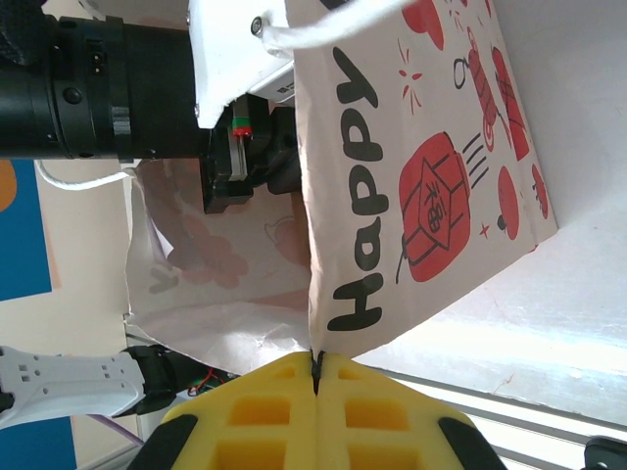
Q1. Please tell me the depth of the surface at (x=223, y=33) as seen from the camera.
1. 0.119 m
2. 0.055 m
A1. 1.

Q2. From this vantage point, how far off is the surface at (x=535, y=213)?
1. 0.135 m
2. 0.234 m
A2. 2.

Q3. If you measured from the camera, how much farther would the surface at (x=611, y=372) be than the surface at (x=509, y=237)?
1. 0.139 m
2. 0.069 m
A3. 2.

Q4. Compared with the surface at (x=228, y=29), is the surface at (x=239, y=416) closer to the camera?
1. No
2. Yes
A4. 2.

